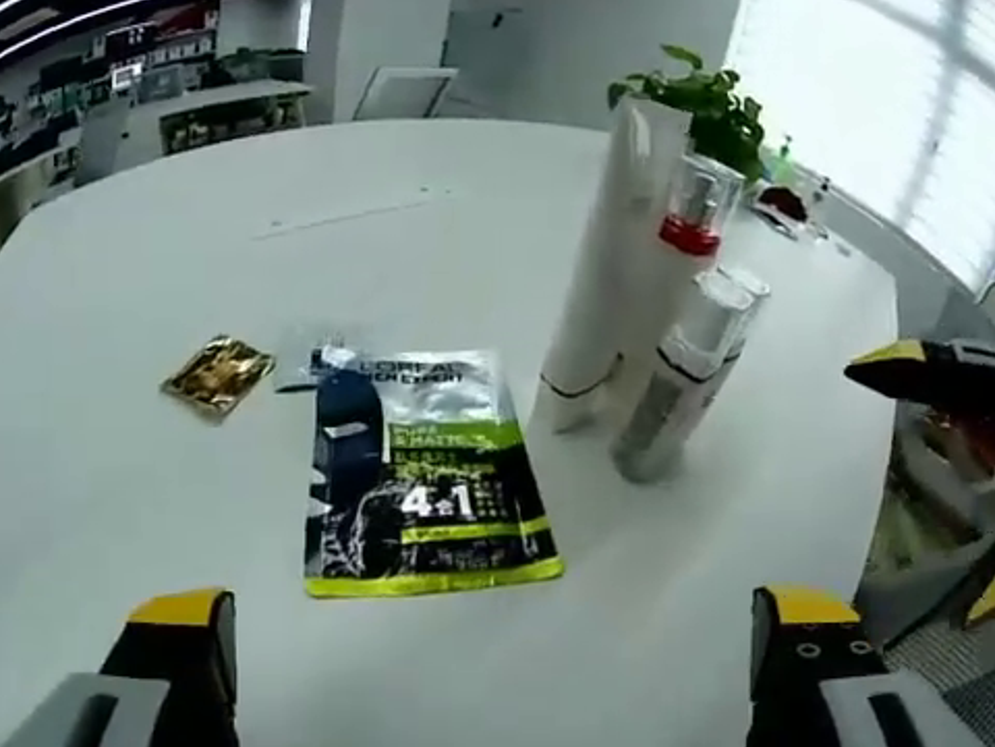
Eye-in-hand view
depth to the white table near [133, 316] (inches): 11
the flat green-and-black sachet near [425, 469] measured width (inches): 5
measured distance the white table near [133, 316] to the flat green-and-black sachet near [425, 469] (inches): 12
